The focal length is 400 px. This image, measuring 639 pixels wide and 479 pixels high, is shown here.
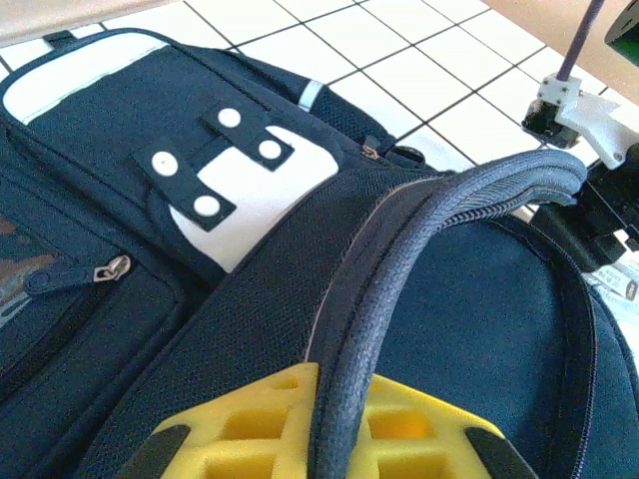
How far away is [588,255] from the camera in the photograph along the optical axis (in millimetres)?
276

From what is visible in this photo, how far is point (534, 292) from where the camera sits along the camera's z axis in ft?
0.662

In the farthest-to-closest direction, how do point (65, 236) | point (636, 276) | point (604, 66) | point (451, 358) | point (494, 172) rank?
point (604, 66), point (636, 276), point (65, 236), point (451, 358), point (494, 172)

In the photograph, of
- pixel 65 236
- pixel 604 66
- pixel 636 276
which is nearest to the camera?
pixel 65 236

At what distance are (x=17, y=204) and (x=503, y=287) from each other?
261mm

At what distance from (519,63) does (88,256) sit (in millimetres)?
557

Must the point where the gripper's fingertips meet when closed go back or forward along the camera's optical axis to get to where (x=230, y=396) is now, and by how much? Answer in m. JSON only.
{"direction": "back", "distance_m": 0.020}

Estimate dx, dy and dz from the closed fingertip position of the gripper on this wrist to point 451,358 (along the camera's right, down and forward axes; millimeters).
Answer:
(58, 17, 79)

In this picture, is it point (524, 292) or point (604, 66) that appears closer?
point (524, 292)

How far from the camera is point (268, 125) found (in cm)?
25.9

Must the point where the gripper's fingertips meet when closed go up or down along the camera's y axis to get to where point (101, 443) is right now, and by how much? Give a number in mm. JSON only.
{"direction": "down", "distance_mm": 33}

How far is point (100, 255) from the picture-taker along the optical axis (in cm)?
20.8

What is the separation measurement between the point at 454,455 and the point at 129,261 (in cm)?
19.7

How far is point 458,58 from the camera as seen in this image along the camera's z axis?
0.499 meters

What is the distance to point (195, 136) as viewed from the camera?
0.240 meters

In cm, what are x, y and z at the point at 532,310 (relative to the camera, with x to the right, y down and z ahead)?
(10.7, 3.4, 19.6)

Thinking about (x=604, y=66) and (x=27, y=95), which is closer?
(x=27, y=95)

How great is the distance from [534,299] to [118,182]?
0.751 feet

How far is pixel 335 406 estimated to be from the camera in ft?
0.197

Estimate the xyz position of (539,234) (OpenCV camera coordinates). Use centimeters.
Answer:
(12.1, -0.4, 21.4)

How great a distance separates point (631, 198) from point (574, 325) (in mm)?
124

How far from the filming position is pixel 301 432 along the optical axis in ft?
0.204

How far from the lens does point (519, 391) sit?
171 mm

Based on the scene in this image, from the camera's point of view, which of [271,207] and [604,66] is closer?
[271,207]

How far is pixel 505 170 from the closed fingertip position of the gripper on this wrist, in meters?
0.068

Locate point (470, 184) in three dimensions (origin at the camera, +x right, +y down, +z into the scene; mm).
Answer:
(34, -13, 87)

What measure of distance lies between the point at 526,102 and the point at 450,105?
0.109 meters
